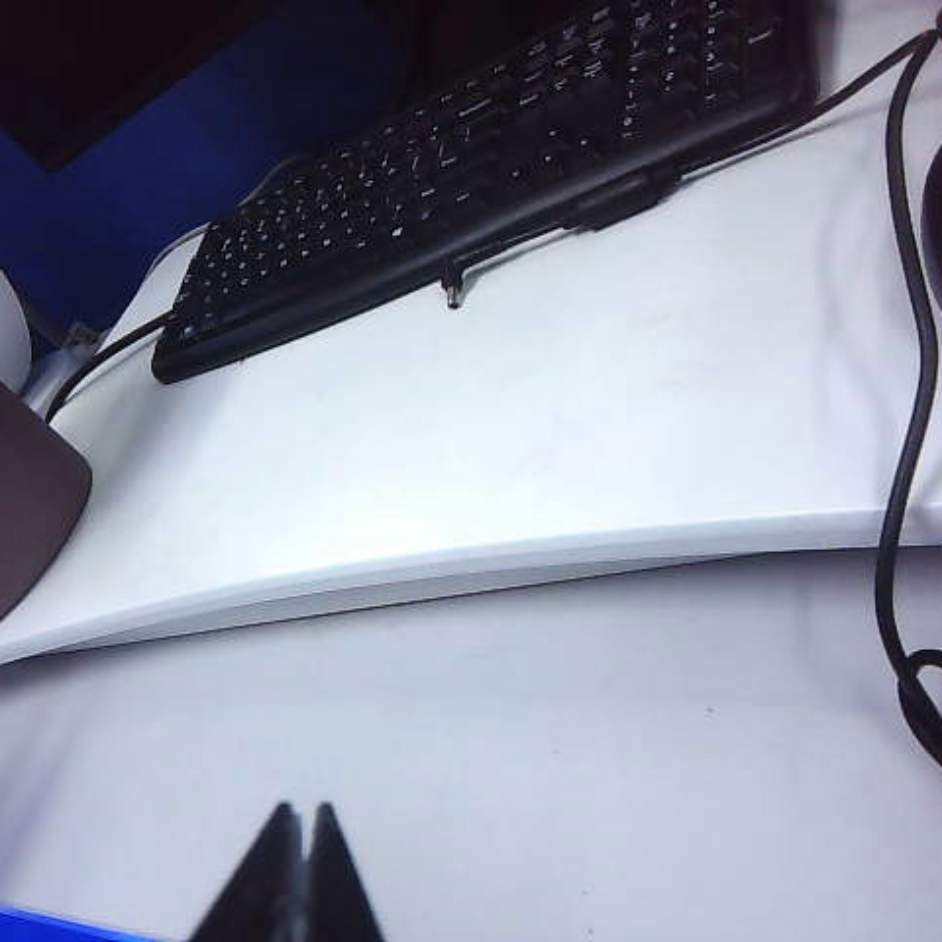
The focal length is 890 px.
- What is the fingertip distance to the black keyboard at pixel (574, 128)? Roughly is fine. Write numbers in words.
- Forty centimetres
